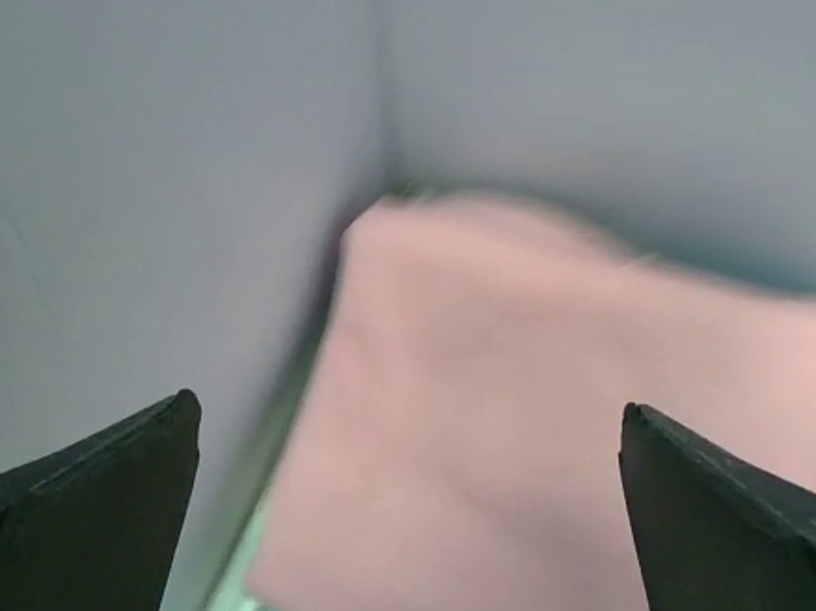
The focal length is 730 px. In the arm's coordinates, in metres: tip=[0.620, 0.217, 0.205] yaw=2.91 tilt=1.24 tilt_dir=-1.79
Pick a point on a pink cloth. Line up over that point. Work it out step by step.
Pink cloth: pixel (449, 541)
Spot straight below the gripper: (432, 512)
Offset right in the picture ≈ 0.008 m
Offset up in the picture ≈ -0.012 m
Picture right, in the arm's axes = (cos(yaw), sin(yaw)) = (cos(2.91), sin(2.91)) = (-0.973, 0.230)
Picture up, in the arm's axes = (-sin(yaw), cos(yaw)) = (-0.230, -0.973)
Move = offset right × picture right + offset up × picture up = 0.008 × (-0.973, 0.230) + (-0.012) × (-0.230, -0.973) = (-0.005, 0.014) m
New position = tip + move = (0.620, 0.217) + (-0.005, 0.014) = (0.615, 0.231) m
Distance to move = √((-0.005)² + 0.014²) = 0.015 m
Already lined up (within 0.02 m)? 0.015 < 0.02, so yes
